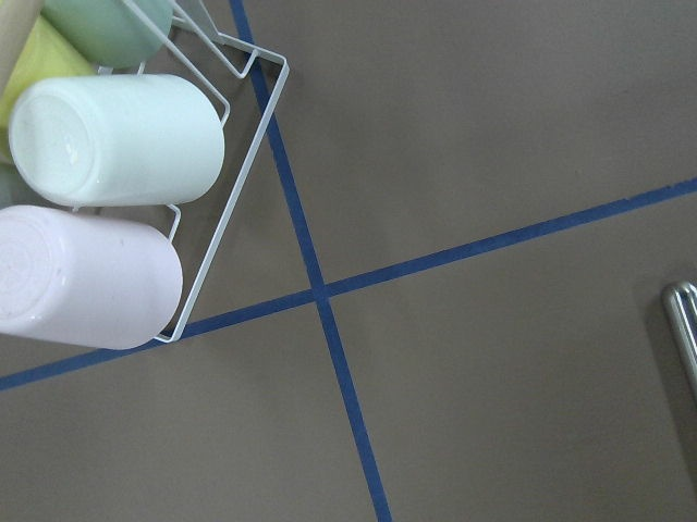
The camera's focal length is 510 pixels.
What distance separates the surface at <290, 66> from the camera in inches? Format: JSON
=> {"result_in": 15.2}
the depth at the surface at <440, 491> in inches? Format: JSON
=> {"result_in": 14.2}
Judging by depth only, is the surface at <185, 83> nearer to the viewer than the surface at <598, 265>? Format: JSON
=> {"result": true}
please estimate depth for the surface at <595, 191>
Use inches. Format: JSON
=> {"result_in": 14.6}
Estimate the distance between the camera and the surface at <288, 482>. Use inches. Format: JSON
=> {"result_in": 14.4}
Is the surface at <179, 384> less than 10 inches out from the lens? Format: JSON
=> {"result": false}
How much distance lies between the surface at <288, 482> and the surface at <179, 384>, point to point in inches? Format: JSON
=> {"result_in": 4.2}
